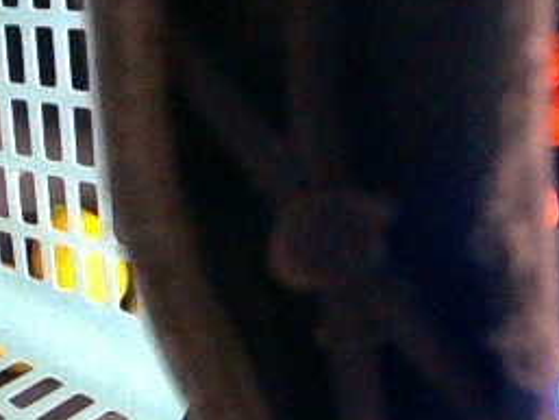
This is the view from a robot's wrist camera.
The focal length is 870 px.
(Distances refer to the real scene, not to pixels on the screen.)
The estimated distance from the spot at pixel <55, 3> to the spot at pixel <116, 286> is 9.9cm.
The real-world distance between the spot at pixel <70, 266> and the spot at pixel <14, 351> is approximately 3.9cm.
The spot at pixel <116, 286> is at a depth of 30.2cm.
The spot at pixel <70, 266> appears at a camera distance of 30.9cm.
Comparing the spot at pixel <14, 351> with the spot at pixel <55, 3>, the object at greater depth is the spot at pixel <14, 351>.
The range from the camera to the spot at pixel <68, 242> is 30.3cm.
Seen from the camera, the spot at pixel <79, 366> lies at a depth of 30.7cm.
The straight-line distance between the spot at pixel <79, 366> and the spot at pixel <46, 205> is 5.9cm.
